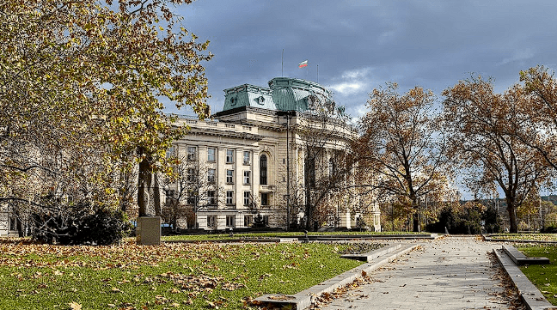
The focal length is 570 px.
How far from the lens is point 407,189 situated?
155ft

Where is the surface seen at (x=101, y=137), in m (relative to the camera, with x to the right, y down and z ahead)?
(-4.49, -0.44, 14.45)

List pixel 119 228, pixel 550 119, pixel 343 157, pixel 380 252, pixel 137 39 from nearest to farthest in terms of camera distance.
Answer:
1. pixel 137 39
2. pixel 380 252
3. pixel 119 228
4. pixel 550 119
5. pixel 343 157

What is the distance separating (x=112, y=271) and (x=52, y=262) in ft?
8.65

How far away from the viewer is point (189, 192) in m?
64.0

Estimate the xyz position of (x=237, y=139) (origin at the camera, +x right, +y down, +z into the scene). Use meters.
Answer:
(-5.41, -2.05, 75.38)

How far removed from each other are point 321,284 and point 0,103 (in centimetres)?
877

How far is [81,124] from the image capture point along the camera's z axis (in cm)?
1473

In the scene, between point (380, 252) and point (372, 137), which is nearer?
point (380, 252)

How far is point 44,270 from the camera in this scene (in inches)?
460

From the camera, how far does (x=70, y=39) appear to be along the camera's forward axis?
13922 mm

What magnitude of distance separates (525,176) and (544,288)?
34.7 metres

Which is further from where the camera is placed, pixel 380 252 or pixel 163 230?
pixel 163 230

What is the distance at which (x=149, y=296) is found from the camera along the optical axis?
30.3 ft

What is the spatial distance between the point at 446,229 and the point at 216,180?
31.2 meters

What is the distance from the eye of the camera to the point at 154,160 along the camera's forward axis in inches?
589

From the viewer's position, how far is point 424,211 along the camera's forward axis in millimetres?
45625

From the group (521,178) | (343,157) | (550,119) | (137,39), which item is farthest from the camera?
(343,157)

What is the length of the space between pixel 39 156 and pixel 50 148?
1189mm

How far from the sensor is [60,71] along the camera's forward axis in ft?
43.8

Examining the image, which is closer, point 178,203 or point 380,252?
point 380,252

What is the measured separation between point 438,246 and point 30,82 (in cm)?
2060

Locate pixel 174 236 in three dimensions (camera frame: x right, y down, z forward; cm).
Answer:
(-725, 567, 3950)
